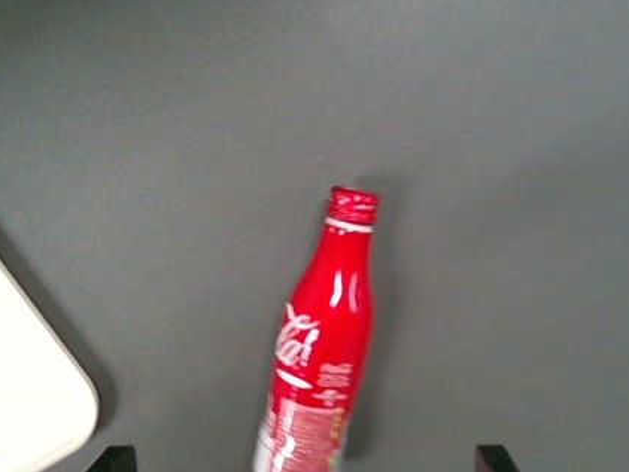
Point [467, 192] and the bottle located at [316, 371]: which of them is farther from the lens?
Point [467, 192] is further away.

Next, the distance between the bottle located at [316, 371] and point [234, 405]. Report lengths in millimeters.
About 93 millimeters apart.

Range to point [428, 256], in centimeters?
Its depth is about 35.1 centimeters.

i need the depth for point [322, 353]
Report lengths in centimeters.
Point [322, 353] sits about 29.8 centimeters away.

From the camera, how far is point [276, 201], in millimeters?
It's roughly 346 millimeters from the lens.

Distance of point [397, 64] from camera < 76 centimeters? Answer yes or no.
Yes

